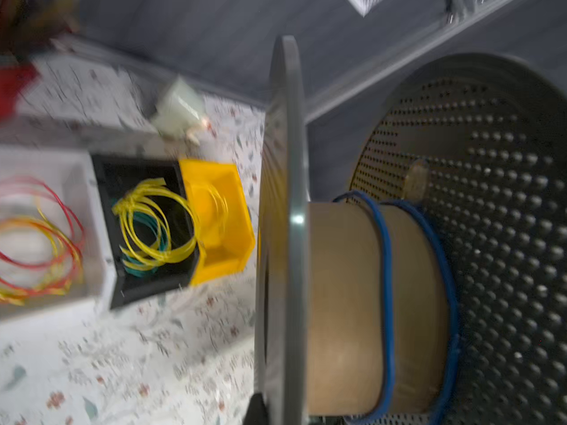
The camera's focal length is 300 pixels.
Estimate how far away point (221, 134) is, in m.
0.642
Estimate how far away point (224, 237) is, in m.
0.570
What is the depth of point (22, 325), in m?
0.309
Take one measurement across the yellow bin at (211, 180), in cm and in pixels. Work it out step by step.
Actual size ≈ 18.2 cm
Edge pixels: (213, 163), (224, 275)
Size in the image = √((224 − 213)² + (275 − 163)²) = 113 px
